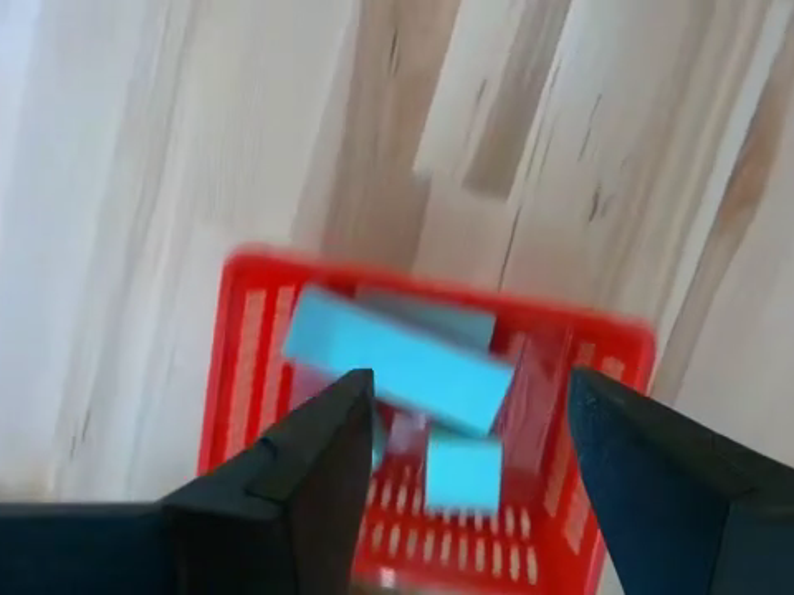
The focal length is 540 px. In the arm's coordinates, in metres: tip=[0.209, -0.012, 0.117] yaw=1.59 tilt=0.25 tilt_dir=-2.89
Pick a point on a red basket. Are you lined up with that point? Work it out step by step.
Red basket: at (245, 380)
Where the gripper would land: (470, 316)
Error right in the picture ≈ -0.088 m
Error up in the picture ≈ -0.022 m
Picture right, in the arm's axes = (cos(yaw), sin(yaw)) = (cos(1.59), sin(1.59)) = (-0.019, 1.000)
Picture up, in the arm's axes = (-sin(yaw), cos(yaw)) = (-1.000, -0.019)
Move = error right × picture right + error up × picture up = -0.088 × (-0.019, 1.000) + (-0.022) × (-1.000, -0.019) = (0.024, -0.088) m
New position = tip + move = (0.209, -0.012) + (0.024, -0.088) = (0.233, -0.100) m
Distance to move = √(0.024² + (-0.088)²) = 0.091 m
Lined up (within 0.02 m)? 0.091 ≥ 0.02, so no
